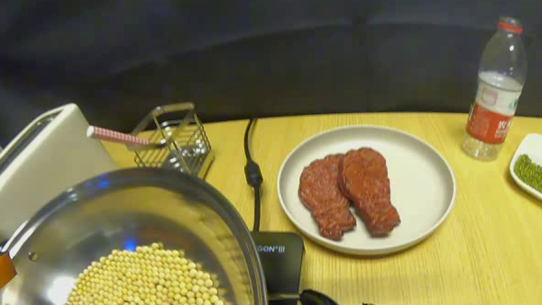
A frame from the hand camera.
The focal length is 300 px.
I'm trying to tell which is farther from the camera, the bottle located at (494, 95) or the black induction cooktop located at (282, 264). Answer in a sentence. The bottle is the farther one.
How far does the plate located at (421, 175) lie from the point of view of this shot? Tell me briefly. Depth: 33.3 cm.
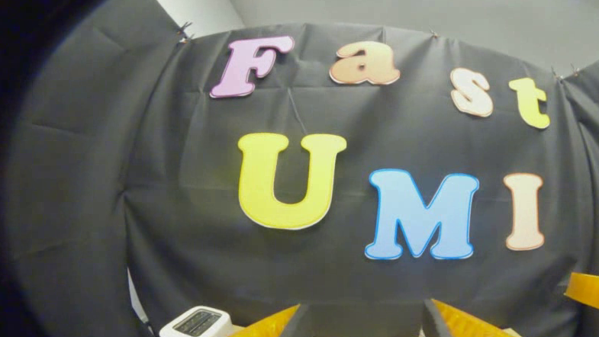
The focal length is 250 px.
I'm trying to tell which is farther from the camera, the spot at (462, 52) or the white boxy toaster located at (198, 325). Answer in a sentence. The spot at (462, 52) is the farther one.
How far does the spot at (188, 281) lie from the point of view of this shot? Tell me briefly. Depth: 74.5 cm.
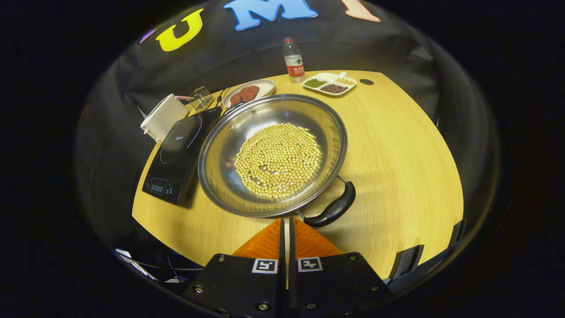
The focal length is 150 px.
I'm trying to tell which is farther from the camera, the spot at (301, 69) or the spot at (260, 63). Answer in a sentence. The spot at (260, 63) is the farther one.
How far does the spot at (354, 169) lie from the point of view of this shot? Tell me briefly. Depth: 24.2 cm.
